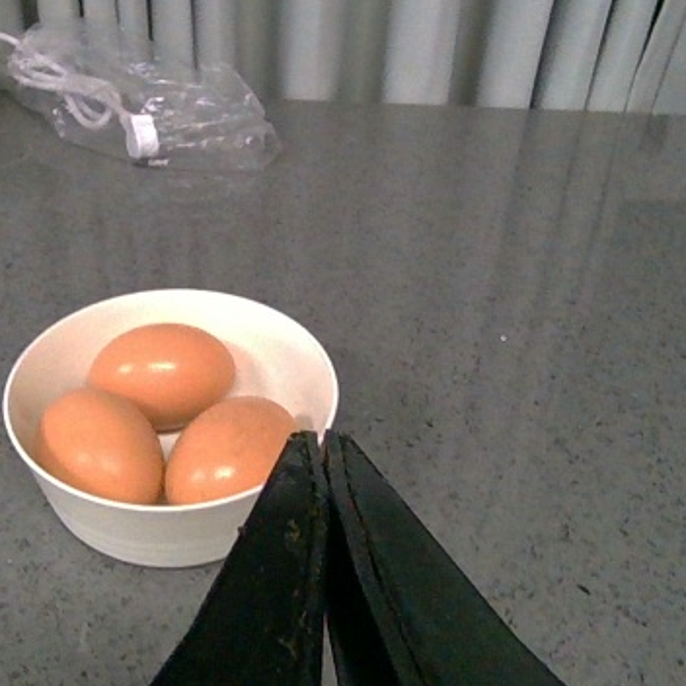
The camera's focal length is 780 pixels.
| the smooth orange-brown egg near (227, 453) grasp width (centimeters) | 4.7 |
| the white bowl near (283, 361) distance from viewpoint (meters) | 0.315 |
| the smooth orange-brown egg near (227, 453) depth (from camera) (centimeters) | 25.5 |
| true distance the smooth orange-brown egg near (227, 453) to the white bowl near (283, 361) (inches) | 2.7 |
